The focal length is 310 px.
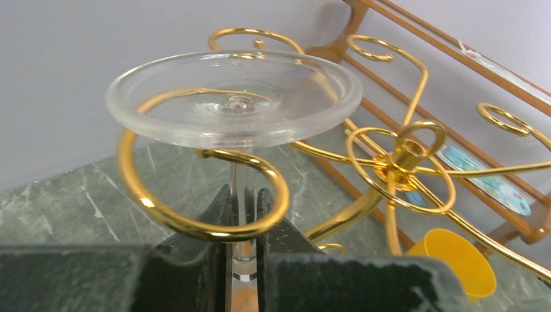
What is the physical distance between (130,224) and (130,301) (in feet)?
1.431

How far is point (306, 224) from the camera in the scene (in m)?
0.526

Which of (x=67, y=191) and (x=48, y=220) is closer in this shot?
(x=48, y=220)

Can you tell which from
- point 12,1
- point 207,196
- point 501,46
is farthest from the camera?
point 501,46

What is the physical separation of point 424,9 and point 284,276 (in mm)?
762

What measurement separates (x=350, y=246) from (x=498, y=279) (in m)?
0.312

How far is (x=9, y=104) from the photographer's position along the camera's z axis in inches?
13.02

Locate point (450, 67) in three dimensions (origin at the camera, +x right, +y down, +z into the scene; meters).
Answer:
(0.365, -0.183, 0.658)

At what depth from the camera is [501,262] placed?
2.069 ft

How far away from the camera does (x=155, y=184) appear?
0.478m

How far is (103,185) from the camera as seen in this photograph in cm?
44.4

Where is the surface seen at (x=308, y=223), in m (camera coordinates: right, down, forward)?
(0.056, 0.114, 0.530)

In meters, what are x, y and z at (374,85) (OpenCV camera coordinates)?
(0.213, -0.151, 0.676)

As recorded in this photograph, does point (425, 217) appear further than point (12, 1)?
Yes

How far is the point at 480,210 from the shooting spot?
642 millimetres

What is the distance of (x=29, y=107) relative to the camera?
347 mm

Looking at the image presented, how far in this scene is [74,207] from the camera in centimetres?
40.6

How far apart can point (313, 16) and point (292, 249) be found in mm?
622

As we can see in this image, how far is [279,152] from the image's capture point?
639mm

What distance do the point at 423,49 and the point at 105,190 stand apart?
67.5 centimetres

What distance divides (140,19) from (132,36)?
2.3cm

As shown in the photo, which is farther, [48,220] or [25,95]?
[48,220]

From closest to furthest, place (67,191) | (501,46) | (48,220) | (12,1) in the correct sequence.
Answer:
(12,1) → (48,220) → (67,191) → (501,46)
